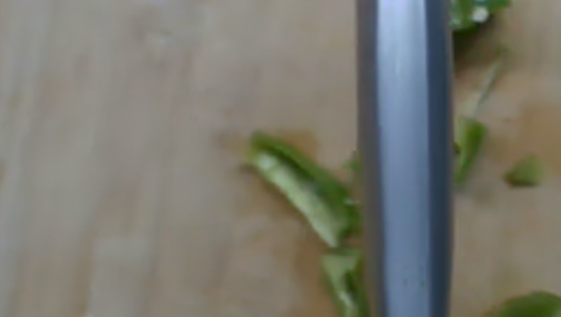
Estimate the distance from the camera to the point at [328, 167].
(a) 0.502 metres (b) 0.297 metres
(b)
How far into the scene is the point at [132, 154], counting from the camera?
(a) 0.303 metres (b) 0.518 metres (c) 0.887 metres
(a)
Work out how much farther the point at [520, 215] lies from the camera than the point at [424, 243] does.
(a) 0.084 metres (b) 0.137 metres (c) 0.052 metres
(b)
